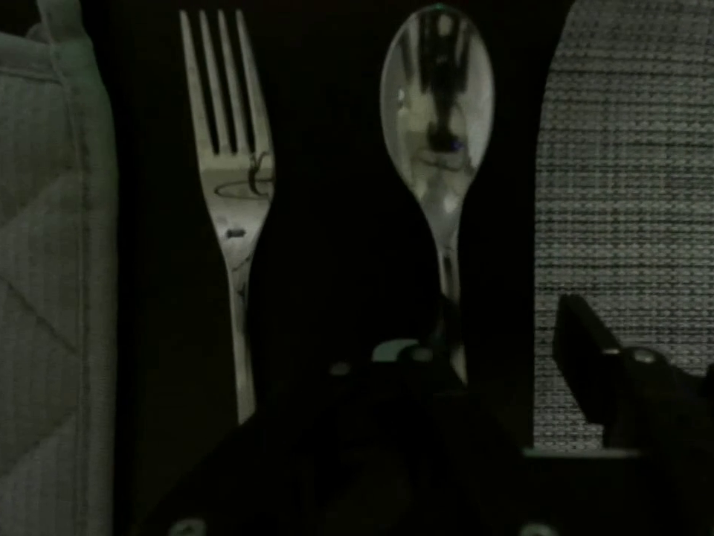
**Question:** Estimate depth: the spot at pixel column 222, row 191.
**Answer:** The camera is 6.6 inches from the spot at pixel column 222, row 191.

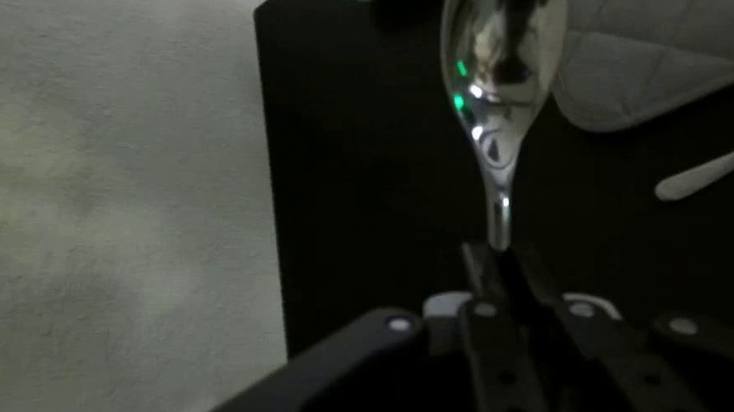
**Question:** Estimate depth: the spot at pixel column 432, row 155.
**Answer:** The camera is 17.9 inches from the spot at pixel column 432, row 155.

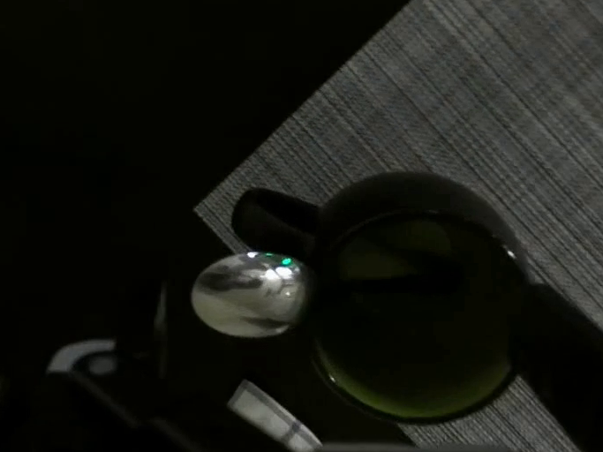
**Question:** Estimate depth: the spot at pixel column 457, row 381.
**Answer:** The camera is 11.1 inches from the spot at pixel column 457, row 381.

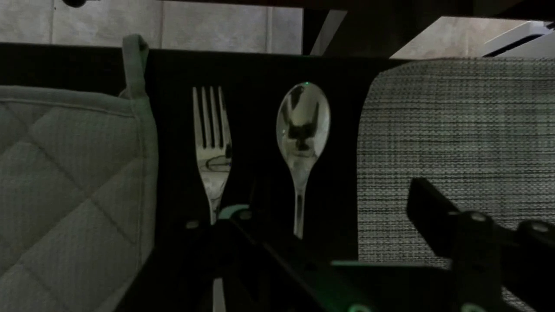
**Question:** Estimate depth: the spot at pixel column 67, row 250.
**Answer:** The camera is 7.7 inches from the spot at pixel column 67, row 250.

